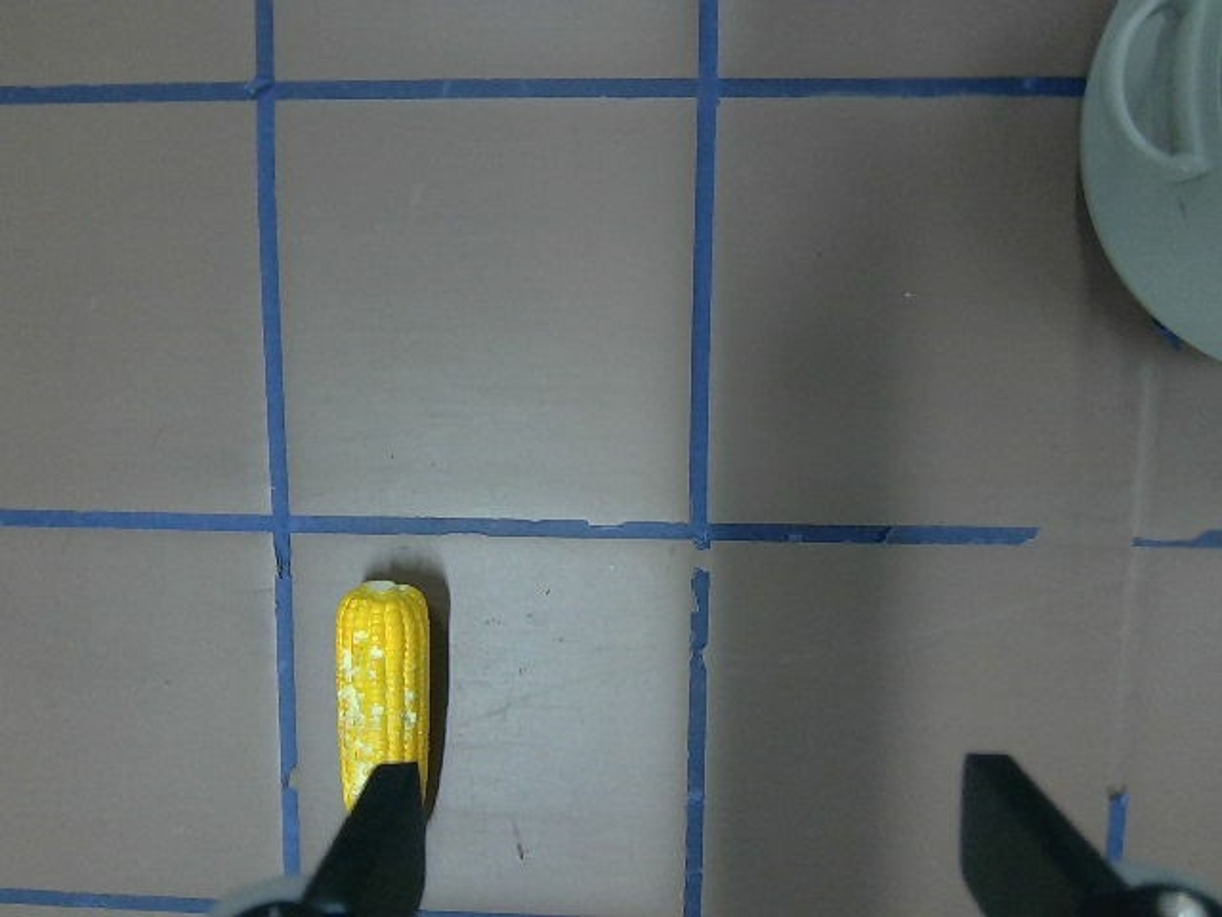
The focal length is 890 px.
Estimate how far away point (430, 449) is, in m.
0.50
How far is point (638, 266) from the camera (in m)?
0.48
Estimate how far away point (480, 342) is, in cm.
49.0
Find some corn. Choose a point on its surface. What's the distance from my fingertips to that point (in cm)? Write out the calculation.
Where the fingertips would meet: pixel (684, 779), depth ≈ 16.0 cm
Corn: pixel (384, 616), depth ≈ 46.4 cm
Ahead = object depth − fingertip depth = 46.4 − 16.0 = 30.4 cm
Right of the fingertips ≈ -13.4 cm
Down from the fingertips ≈ 2.3 cm
Straight-line distance = √(ahead² + right² + down²) = √(30.4² + (-13.4)² + 2.3²) = 33.3 cm
